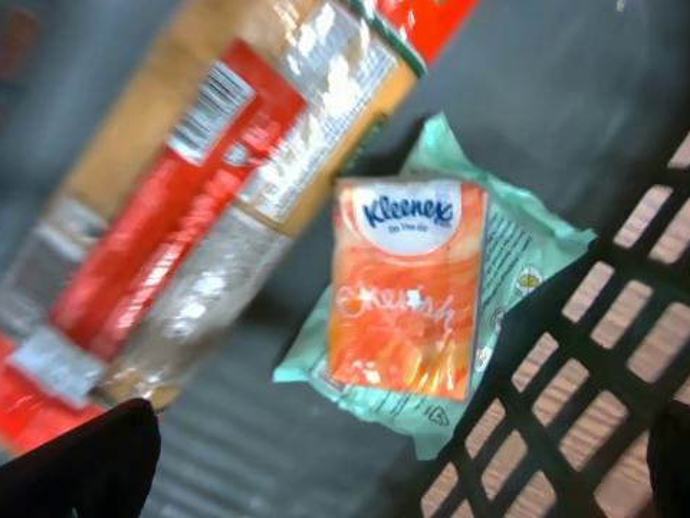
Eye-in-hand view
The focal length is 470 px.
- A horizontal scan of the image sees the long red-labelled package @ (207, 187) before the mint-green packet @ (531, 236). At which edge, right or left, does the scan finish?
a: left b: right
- b: right
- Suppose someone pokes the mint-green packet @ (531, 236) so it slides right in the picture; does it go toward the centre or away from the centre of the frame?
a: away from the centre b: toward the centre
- a: away from the centre
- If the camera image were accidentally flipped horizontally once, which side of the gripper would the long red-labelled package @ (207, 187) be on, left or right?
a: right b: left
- a: right
